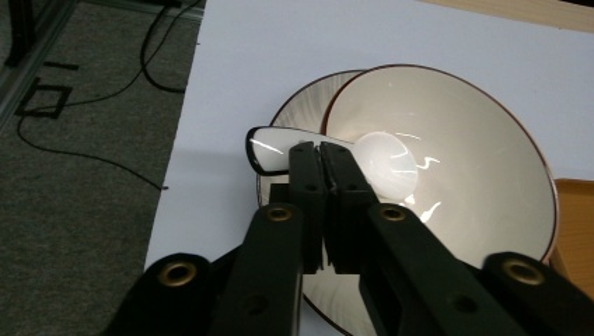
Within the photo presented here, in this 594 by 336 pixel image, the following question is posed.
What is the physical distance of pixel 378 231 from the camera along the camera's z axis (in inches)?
2.74

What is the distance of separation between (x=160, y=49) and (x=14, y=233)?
27.11 inches

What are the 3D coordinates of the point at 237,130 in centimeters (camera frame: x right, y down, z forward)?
(-4.2, -2.6, 21.5)

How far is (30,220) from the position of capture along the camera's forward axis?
75.0 centimetres

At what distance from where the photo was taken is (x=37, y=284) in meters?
0.693

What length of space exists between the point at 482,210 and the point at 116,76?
1109mm

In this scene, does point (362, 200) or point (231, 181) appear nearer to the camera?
point (362, 200)

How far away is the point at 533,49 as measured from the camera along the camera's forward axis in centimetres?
32.0

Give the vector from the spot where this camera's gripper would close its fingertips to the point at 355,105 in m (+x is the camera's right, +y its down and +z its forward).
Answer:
(0.027, -0.029, 0.056)

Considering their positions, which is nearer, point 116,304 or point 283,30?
point 283,30

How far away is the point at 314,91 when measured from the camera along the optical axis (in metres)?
0.205

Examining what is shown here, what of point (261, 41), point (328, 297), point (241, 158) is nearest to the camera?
point (328, 297)

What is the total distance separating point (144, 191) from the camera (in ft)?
2.739

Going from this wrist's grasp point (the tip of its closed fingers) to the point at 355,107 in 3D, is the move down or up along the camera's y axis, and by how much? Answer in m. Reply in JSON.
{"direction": "up", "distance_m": 0.028}

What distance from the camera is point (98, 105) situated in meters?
0.922

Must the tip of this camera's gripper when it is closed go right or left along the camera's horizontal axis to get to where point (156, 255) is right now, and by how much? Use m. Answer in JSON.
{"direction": "left", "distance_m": 0.083}

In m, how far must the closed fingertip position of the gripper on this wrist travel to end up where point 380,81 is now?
0.082

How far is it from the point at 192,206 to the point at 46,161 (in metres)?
0.888

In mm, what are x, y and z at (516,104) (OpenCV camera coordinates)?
(200, -59, 276)

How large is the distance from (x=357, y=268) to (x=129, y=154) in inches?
36.76

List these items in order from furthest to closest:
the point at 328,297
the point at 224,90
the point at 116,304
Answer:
the point at 116,304 → the point at 224,90 → the point at 328,297

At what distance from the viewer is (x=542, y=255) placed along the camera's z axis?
0.128 metres

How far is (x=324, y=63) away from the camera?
257mm

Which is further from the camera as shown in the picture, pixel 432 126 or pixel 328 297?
pixel 432 126

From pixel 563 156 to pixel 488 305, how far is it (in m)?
0.289

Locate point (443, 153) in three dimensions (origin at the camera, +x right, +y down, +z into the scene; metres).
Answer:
(0.090, -0.009, 0.186)

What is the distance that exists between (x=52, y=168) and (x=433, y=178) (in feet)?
3.191
